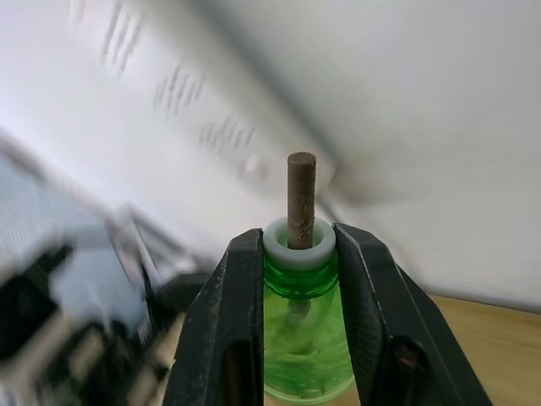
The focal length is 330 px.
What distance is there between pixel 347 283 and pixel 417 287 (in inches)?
0.74

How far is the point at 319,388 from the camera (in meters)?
0.107

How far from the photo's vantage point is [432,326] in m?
0.063

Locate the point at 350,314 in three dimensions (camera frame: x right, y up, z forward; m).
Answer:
(0.019, -0.027, 0.079)

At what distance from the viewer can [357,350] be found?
73mm

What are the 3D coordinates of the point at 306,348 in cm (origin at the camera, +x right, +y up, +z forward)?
(1.1, -4.5, 10.1)

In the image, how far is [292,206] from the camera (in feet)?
0.285

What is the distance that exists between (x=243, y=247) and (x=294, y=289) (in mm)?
20

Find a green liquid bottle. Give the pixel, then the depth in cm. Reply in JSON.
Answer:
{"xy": [300, 339], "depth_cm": 9.9}

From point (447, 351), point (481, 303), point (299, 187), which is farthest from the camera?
point (481, 303)

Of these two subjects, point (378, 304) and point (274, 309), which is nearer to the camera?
point (378, 304)

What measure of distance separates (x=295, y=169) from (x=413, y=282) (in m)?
0.037

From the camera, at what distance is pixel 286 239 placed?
0.095 m

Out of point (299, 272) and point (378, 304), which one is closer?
point (378, 304)

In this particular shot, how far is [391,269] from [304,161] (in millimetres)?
32

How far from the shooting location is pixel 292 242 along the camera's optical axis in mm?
91

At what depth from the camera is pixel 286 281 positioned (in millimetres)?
90

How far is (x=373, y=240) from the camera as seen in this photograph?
82mm
